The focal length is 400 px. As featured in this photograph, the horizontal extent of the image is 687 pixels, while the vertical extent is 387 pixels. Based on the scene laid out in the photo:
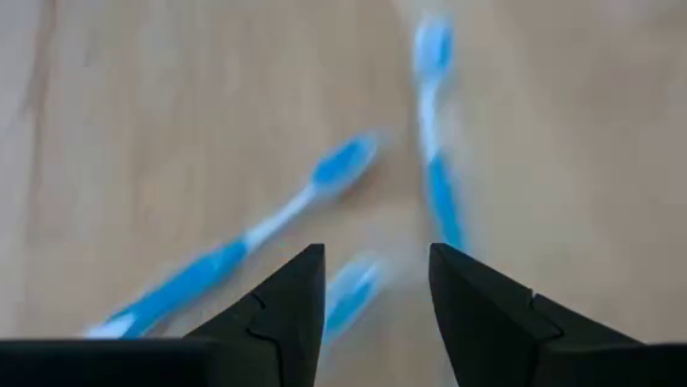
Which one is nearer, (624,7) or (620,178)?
(620,178)

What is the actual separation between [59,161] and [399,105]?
0.169 metres

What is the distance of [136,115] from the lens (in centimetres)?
19.5

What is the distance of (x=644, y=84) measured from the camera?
0.565 feet

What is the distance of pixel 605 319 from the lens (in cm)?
14.0

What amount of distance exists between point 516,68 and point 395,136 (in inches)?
2.61

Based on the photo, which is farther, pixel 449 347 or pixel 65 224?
pixel 65 224

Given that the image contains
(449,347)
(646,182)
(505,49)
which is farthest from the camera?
(505,49)

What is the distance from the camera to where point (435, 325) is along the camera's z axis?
146 millimetres

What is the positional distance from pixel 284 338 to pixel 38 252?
171mm

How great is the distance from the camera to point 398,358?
14.3 centimetres

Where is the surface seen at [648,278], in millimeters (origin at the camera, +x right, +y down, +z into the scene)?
(112, 32, 144)

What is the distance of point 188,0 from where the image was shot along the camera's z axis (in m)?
0.221

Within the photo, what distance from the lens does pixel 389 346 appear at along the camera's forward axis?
145 mm

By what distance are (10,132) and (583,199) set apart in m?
0.276

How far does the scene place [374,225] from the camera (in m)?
0.162

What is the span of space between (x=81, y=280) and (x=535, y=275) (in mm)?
187

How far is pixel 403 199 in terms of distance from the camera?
16.5 centimetres

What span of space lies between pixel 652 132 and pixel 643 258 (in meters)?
0.056

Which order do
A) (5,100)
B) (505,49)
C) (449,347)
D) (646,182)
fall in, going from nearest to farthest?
1. (449,347)
2. (646,182)
3. (505,49)
4. (5,100)

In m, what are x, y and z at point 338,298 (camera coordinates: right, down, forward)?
(-0.002, 0.041, 0.152)

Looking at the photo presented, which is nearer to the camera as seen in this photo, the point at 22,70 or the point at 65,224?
the point at 65,224

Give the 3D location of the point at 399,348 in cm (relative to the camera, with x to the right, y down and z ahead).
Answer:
(2.1, 5.7, 14.4)
